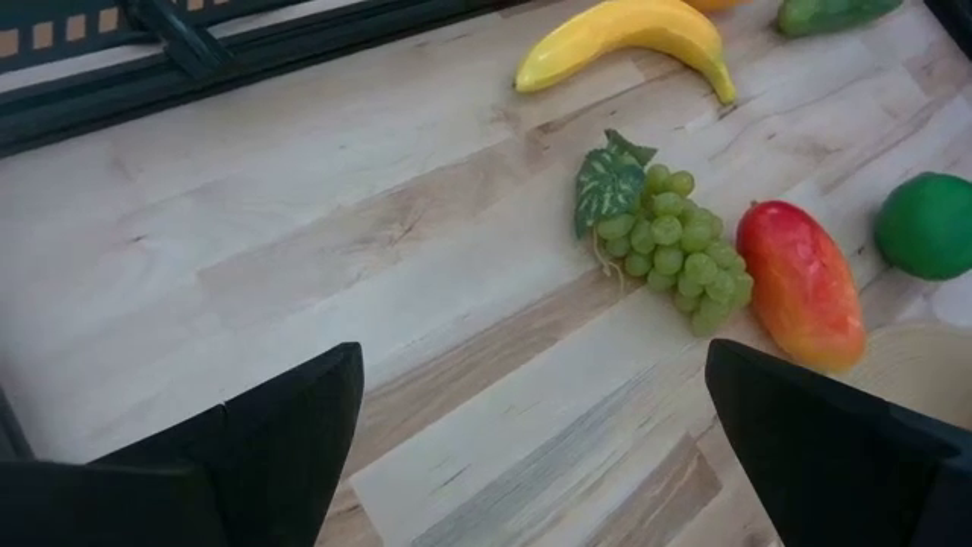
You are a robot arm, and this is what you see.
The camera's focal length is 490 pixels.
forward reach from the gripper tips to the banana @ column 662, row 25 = 31.7 cm
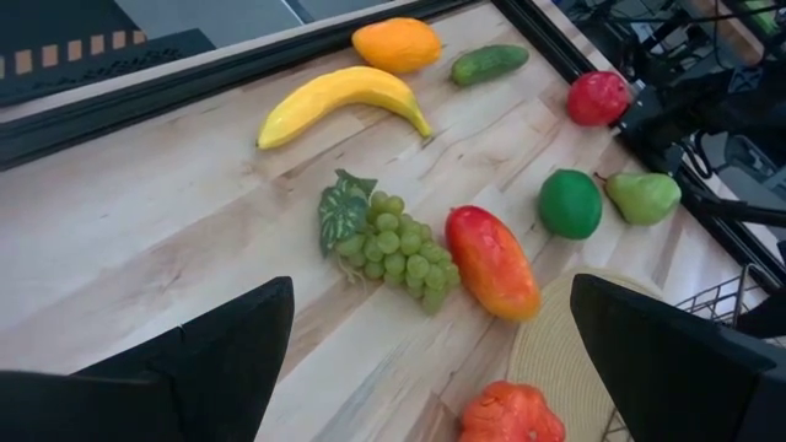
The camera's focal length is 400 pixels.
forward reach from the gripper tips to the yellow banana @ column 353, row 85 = 32.4 cm
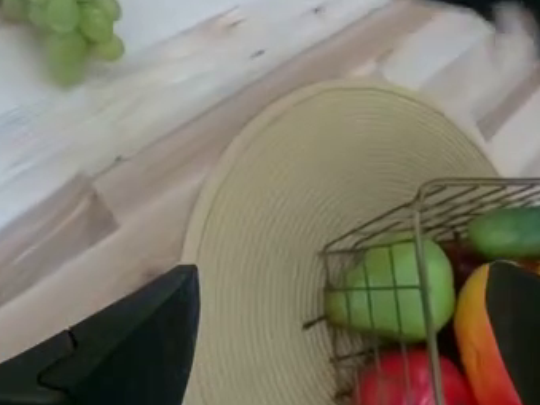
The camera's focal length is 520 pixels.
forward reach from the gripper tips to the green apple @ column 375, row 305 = 20.3 cm
